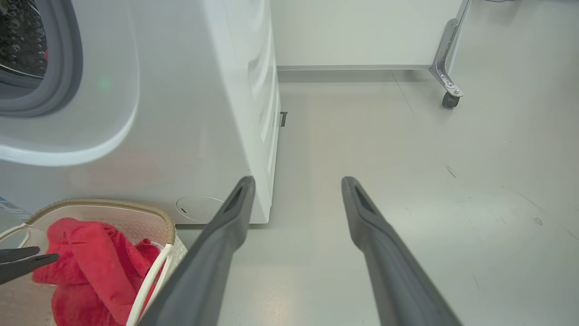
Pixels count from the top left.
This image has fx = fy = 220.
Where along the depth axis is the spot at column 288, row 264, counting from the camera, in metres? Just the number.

0.433

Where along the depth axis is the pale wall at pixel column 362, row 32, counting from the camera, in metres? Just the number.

0.720

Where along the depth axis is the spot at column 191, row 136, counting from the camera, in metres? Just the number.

0.283

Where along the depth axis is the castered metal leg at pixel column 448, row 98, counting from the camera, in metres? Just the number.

0.716

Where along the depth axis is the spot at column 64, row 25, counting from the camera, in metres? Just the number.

0.201

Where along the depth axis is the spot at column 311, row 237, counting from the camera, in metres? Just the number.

0.469

